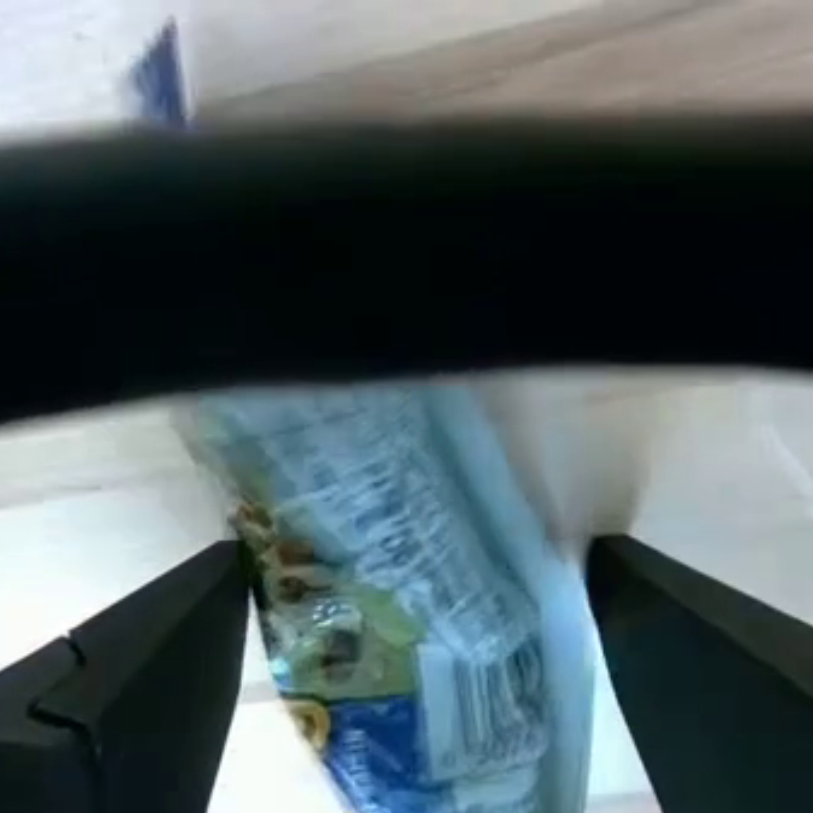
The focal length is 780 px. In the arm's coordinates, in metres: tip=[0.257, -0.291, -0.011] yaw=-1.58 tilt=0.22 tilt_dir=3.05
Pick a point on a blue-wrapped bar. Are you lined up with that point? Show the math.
Blue-wrapped bar: at (401, 601)
Going straight down, the gripper lands at: (429, 577)
Offset right in the picture ~ -0.004 m
Offset up in the picture ~ 0.001 m
Picture right, in the arm's axes = (cos(yaw), sin(yaw)) = (cos(-1.58), sin(-1.58)) = (-0.009, -1.000)
Picture up, in the arm's axes = (-sin(yaw), cos(yaw)) = (1.000, -0.009)
Move = offset right * picture right + offset up * picture up = -0.004 * (-0.009, -1.000) + 0.001 * (1.000, -0.009) = (0.001, 0.004) m
Goal = tip + move = (0.257, -0.291) + (0.001, 0.004) = (0.258, -0.287) m
Length of the move = sqrt(0.001**2 + 0.004**2) = 0.004 m
Lined up (within 0.02 m)? 0.004 < 0.02, so yes
